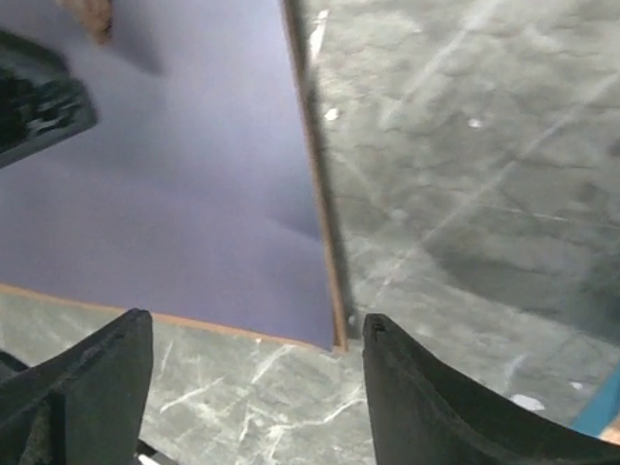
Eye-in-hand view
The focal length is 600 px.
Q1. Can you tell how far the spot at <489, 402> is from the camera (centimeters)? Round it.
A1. 9 cm from the camera.

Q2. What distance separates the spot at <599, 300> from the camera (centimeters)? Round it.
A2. Depth: 15 cm.

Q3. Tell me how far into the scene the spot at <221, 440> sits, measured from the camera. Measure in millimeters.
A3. Around 252 mm.

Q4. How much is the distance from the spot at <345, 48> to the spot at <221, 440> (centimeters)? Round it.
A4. About 18 cm apart.

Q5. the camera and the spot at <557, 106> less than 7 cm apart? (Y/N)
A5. N

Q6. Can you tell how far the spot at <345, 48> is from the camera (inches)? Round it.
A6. Approximately 6 in.

